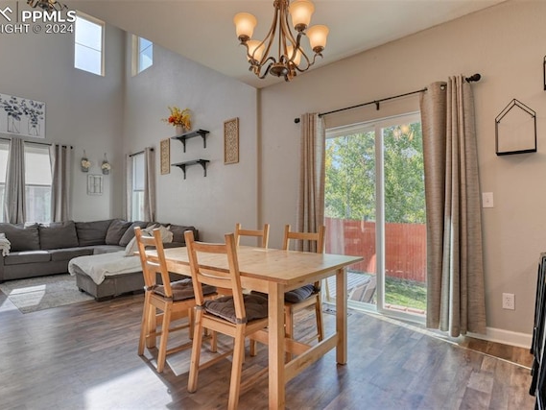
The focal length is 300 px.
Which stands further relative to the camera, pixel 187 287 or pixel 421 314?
pixel 421 314

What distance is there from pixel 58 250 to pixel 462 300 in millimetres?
5710

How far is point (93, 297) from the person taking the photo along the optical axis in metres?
3.62

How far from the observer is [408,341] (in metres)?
2.52

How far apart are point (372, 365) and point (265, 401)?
0.84 metres

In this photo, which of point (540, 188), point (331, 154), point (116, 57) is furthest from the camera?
point (116, 57)

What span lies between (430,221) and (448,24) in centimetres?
174

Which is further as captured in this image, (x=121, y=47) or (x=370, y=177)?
(x=121, y=47)

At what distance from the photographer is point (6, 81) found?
204 inches

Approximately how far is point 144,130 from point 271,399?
591 centimetres

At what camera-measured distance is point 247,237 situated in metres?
4.26

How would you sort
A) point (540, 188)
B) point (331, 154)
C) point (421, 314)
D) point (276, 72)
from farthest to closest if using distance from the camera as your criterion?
point (331, 154)
point (421, 314)
point (540, 188)
point (276, 72)

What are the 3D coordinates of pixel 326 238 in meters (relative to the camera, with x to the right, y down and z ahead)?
(0.63, 0.40, 3.63)

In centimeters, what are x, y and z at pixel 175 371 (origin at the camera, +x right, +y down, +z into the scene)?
(-66, 112, 204)

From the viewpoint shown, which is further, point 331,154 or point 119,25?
point 331,154

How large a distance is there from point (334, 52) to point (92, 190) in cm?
561

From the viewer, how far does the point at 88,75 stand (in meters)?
6.28

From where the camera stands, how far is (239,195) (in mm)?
4341

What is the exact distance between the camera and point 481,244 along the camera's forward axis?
8.31 feet

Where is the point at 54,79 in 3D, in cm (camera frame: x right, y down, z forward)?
(-425, -244, 576)

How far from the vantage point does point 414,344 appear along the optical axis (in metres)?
2.47

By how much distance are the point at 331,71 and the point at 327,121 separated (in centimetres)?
56

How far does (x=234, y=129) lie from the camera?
4393mm
